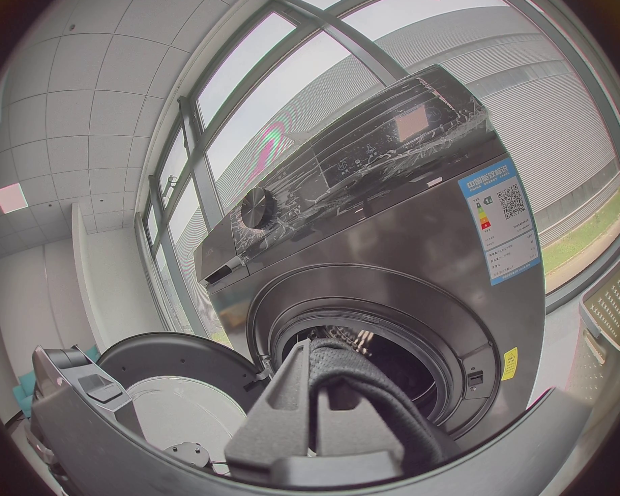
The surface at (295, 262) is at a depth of twenty-three centimetres.
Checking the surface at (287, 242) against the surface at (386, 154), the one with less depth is the surface at (386, 154).
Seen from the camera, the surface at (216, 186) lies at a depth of one hundred thirty-seven centimetres.
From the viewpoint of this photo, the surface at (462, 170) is twelve centimetres away.
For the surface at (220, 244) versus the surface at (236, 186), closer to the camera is the surface at (220, 244).
